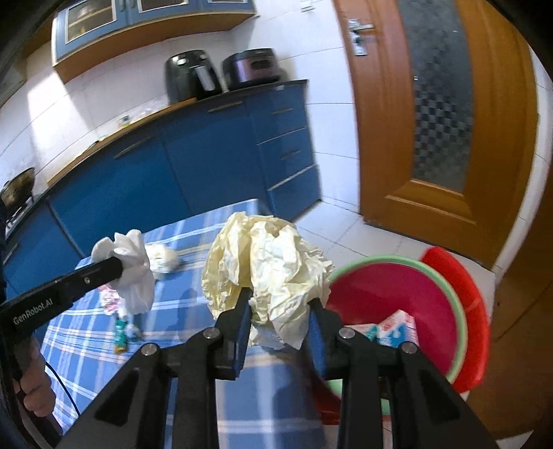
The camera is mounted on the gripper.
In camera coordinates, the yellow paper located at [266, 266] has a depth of 0.101 m.
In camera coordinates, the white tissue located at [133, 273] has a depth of 0.148 m.
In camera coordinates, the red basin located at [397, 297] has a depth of 0.332 m.
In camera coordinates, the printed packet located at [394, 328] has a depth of 0.310 m.
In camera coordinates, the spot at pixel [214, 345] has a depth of 0.070 m.
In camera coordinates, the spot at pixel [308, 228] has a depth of 1.188 m.
